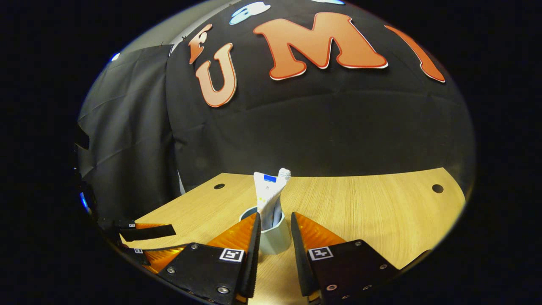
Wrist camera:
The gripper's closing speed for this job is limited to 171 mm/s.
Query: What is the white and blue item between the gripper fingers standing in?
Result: Cup
Query: Please tell me the depth of the cup at <275, 237> as seen from the camera. Tell me briefly.
Result: 16.2 centimetres from the camera.
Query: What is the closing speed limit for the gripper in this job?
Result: The closing speed limit is 171 mm/s.
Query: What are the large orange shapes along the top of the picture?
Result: They are letters on a dark backdrop.
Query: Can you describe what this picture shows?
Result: A gripper with orange and black fingers reaches toward a cup holding a white and blue item on a wooden table, in front of a dark backdrop with large letters.
